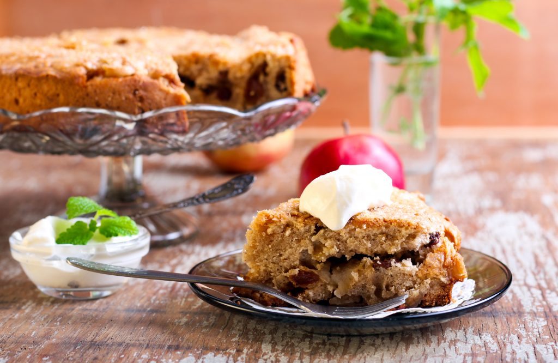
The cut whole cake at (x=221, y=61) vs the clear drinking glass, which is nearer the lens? cut whole cake
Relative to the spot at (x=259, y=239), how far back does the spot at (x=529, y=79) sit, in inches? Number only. 25.0
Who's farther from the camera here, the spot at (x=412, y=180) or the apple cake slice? spot at (x=412, y=180)
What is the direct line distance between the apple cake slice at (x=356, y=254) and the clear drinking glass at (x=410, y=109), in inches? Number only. 13.5
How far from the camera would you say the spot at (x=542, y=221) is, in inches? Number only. 29.7
